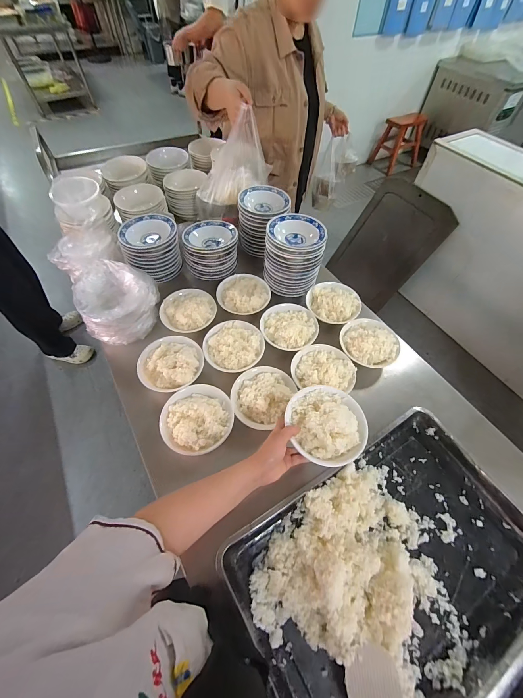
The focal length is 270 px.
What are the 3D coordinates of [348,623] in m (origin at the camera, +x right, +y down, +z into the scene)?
(0.148, 0.471, 0.470)

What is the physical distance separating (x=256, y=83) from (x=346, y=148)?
0.654 m

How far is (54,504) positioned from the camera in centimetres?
147.2

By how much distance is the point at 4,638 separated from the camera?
0.526 ft

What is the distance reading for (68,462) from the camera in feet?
4.673

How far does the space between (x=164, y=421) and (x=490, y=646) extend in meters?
0.756

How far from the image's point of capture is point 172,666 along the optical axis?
0.778 ft

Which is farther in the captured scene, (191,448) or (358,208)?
(358,208)

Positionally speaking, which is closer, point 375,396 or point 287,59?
point 375,396

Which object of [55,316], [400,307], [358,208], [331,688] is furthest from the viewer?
[358,208]

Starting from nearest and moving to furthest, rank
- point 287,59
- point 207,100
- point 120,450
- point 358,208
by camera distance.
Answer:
point 207,100, point 287,59, point 120,450, point 358,208

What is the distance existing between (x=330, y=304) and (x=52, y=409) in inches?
68.42

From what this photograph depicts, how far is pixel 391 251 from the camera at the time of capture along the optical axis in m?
1.801

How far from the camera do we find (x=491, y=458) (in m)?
0.674

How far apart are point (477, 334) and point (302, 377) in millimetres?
1707

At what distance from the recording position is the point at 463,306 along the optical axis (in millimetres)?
1818

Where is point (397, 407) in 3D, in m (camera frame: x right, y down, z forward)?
(0.376, 0.163, 0.760)

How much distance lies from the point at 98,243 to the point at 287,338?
0.663m

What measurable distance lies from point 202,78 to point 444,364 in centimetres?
184.4

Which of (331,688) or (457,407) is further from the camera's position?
(457,407)

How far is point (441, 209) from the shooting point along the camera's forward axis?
1.584 m

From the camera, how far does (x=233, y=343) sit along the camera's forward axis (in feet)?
2.552

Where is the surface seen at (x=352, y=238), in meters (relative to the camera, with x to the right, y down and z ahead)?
(0.670, -0.813, 2.022)
